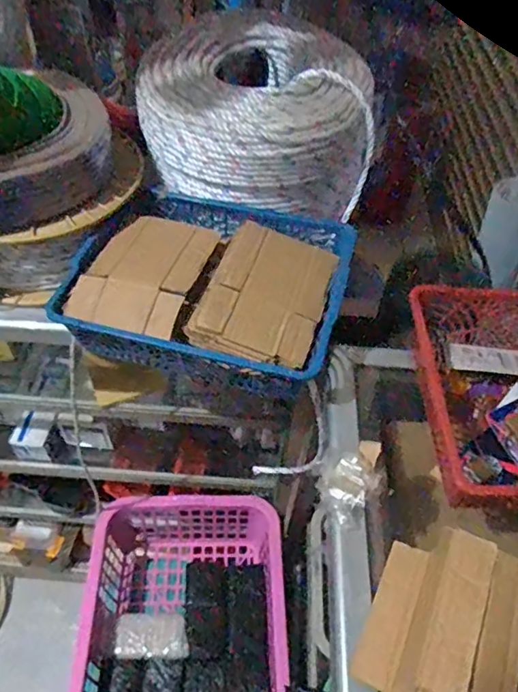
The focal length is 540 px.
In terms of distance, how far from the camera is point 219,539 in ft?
3.336

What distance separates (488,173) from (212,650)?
0.883 metres

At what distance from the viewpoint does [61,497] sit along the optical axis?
120.6cm

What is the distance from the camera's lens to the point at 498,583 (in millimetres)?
389

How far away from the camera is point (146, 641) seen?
2.846 ft

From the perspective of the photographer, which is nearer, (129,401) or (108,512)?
(129,401)

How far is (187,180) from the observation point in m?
0.673

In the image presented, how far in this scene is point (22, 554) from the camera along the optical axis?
1273mm

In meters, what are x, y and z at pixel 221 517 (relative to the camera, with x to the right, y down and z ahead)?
(-0.070, 0.317, 1.007)

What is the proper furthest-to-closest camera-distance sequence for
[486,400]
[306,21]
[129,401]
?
[129,401] > [306,21] > [486,400]

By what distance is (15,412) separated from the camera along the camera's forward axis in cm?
100.5

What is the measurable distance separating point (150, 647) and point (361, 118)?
828 millimetres

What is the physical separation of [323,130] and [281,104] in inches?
2.26

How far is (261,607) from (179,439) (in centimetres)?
35.4

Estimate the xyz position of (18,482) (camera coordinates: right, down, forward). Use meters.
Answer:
(-0.516, 0.293, 1.166)

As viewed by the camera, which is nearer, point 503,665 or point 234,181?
point 503,665

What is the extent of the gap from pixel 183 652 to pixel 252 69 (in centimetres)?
87.5

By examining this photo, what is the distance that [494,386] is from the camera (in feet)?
1.887

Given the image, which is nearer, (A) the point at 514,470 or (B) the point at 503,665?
(B) the point at 503,665

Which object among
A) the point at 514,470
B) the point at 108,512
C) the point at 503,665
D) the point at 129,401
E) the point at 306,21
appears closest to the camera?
the point at 503,665

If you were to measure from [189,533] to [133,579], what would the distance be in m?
0.125

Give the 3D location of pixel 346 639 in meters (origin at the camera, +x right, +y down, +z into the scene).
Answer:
(0.069, 0.231, 0.428)

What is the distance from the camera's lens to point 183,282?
1.914 ft
